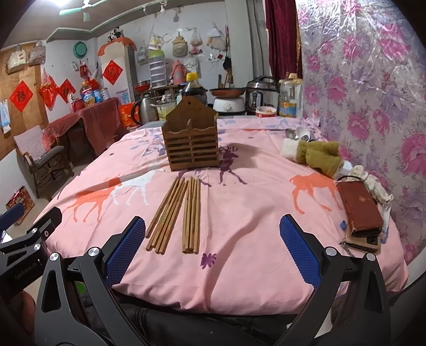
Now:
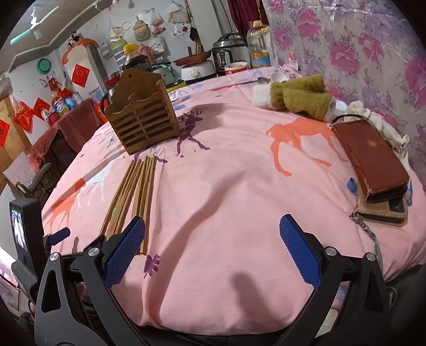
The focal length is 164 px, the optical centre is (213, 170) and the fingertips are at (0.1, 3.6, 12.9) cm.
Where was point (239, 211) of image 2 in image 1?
[269, 232]
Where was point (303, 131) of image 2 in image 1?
[316, 183]
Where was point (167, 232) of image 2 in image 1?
[218, 238]
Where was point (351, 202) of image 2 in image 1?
[341, 236]
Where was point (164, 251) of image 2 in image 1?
[219, 251]
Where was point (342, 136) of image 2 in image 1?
[342, 191]
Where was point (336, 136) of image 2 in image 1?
[338, 191]
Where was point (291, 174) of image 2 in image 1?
[304, 213]
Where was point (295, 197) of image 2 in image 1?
[306, 227]
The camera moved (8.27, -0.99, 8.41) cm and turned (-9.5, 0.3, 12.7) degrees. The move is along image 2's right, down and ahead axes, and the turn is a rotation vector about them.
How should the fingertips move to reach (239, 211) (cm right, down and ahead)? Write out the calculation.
In image 1: (269, 232)
Lens distortion: too large to triangulate
Depth by eye ≈ 18.6 cm
Right of the camera ≈ 3.1 cm
Down from the camera ≈ 4.9 cm
From the fingertips = (right, down, depth) − fingertips = (3.1, 4.9, 18.6) − (0.1, 3.6, 12.9) = (3.0, 1.3, 5.7) cm
Is that point where the fingertips would close? no
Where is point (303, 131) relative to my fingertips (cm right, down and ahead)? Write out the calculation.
In image 1: (316, 183)
Lens distortion: too large to triangulate
Depth by eye ≈ 25.4 cm
Right of the camera ≈ 16.1 cm
Down from the camera ≈ -6.9 cm
From the fingertips = (right, down, depth) − fingertips = (16.1, -6.9, 25.4) − (0.1, 3.6, 12.9) = (16.0, -10.5, 12.5) cm
Is that point where the fingertips would close? no
